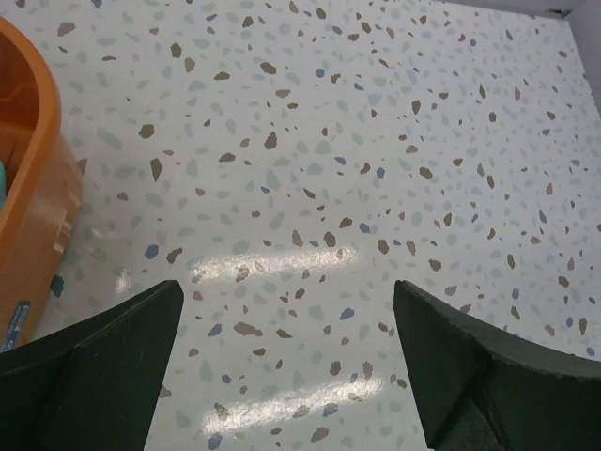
Taking depth into account, what's the distance between pixel (136, 388) and pixel (355, 252) (cm)? Roughly is fine. Number only.
35

Report the depth value at pixel (309, 318). Report lengths in cm. Roughly is fine. Number only.
41

Depth-wise, pixel (111, 218) or pixel (447, 276): which comes first?
pixel (111, 218)

Depth estimate for pixel (298, 18), please. Report lengths in cm. Roughly is fine. Number only.
50

